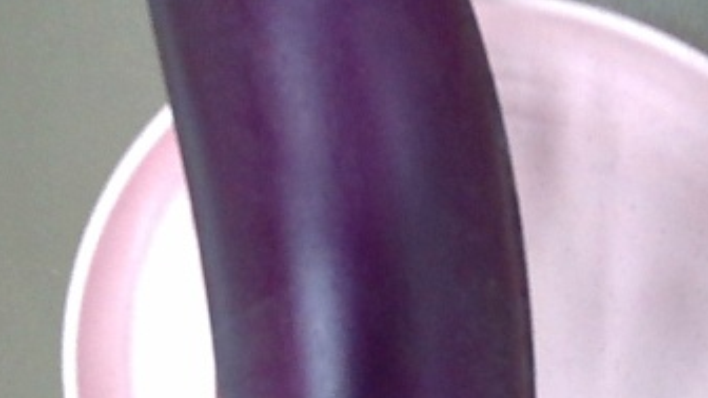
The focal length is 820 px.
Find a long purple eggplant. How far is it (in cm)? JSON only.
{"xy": [319, 43], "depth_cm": 7.9}
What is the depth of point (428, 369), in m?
0.084
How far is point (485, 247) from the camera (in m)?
0.087
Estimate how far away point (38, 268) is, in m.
0.228
